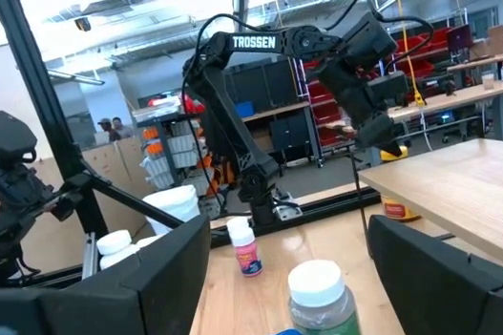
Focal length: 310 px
The gripper's maximum opening is 2 centimetres. Is the white cap at x=316, y=282 narrow enough to go between the fingers? Return a boolean. false
The label is the destination. Which way should the white bottle at x=116, y=248 be pushed: left or right? right
What depth direction, closer to the camera or farther from it, takes the white cap at x=316, y=282 to the pink bottle at x=240, y=229? farther
The white bottle at x=116, y=248 is where the pink bottle at x=240, y=229 has to end up. Which way does it move, left or right? left
